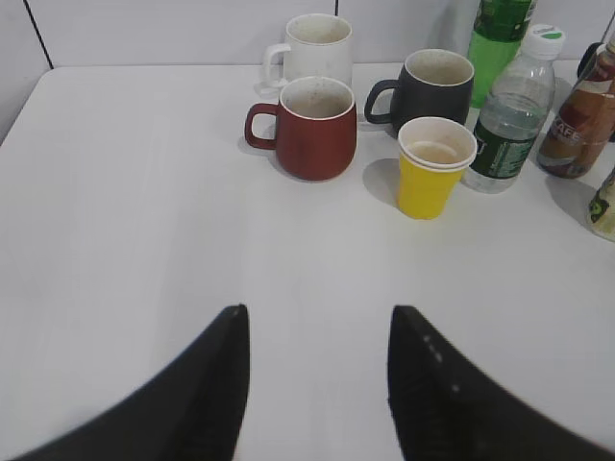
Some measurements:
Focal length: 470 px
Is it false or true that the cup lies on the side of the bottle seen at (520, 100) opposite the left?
false
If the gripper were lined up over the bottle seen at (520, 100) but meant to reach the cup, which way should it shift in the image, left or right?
left
